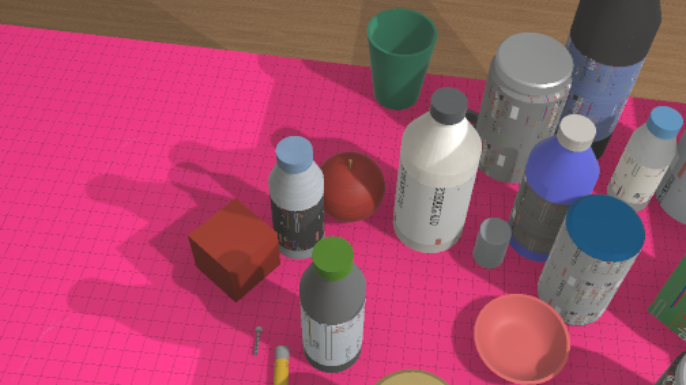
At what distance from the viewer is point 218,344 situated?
0.683 metres

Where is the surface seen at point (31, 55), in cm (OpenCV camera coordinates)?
(-34.4, -15.4, 88.3)

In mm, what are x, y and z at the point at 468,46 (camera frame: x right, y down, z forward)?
(309, -357, 1839)

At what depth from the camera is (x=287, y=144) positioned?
2.095 ft

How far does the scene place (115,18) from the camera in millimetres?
1876

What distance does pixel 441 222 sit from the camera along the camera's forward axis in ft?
2.273

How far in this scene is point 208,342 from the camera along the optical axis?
26.96 inches

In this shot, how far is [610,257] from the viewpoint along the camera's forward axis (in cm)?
59.4

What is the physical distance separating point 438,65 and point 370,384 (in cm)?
124.5

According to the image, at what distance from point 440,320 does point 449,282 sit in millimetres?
40

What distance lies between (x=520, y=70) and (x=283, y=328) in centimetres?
31.3

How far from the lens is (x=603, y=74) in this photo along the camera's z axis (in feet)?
2.254

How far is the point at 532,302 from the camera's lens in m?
0.683

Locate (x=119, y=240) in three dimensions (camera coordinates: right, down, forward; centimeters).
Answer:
(-20.7, 4.4, 74.4)

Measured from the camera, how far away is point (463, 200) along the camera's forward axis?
67.9 centimetres
